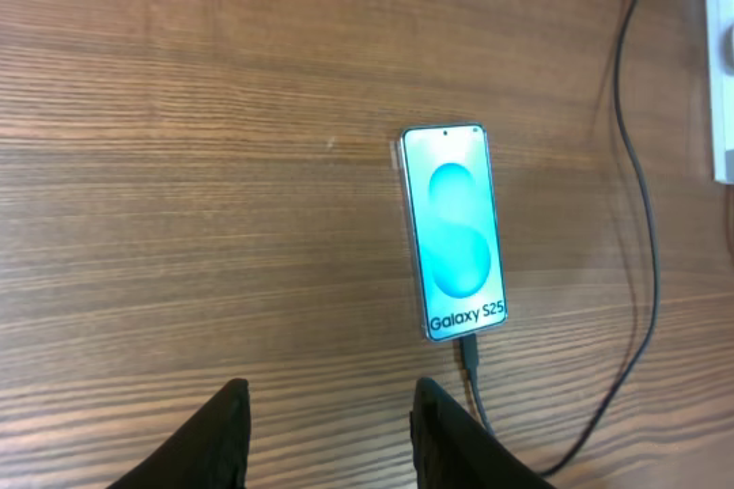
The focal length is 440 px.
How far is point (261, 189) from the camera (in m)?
0.261
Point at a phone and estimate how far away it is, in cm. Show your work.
Pixel: (445, 150)
Endpoints: (440, 126), (468, 332)
Span in pixels = √((468 − 440)² + (332 − 126)²) = 208 px
Real span ≈ 14.5 cm
Distance from the camera = focal length × real span ÷ span in pixels = 440 × 14.5 ÷ 208 = 30.7 cm
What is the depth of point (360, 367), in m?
0.286
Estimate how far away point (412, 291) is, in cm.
30.1
